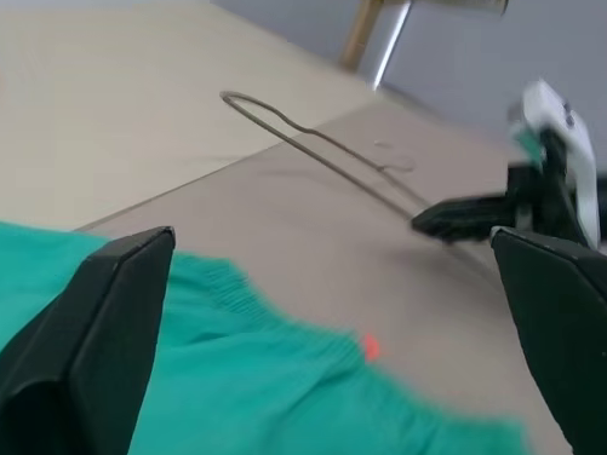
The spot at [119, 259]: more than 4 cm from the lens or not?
Yes

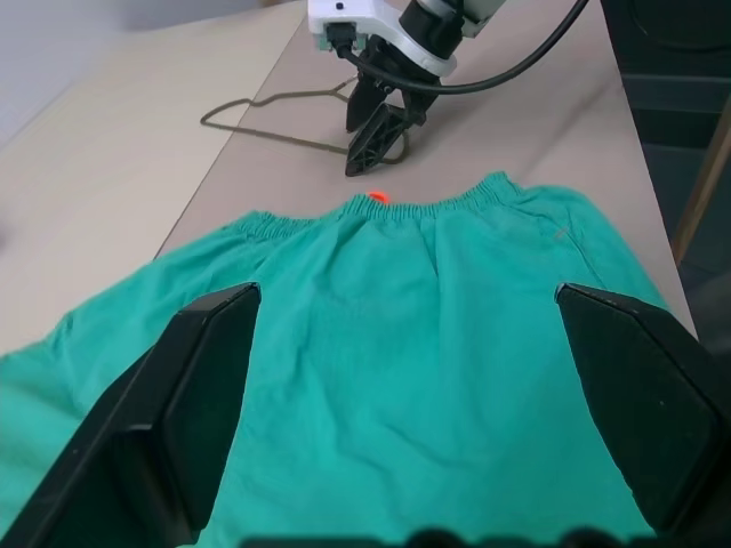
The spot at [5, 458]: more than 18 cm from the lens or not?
Yes

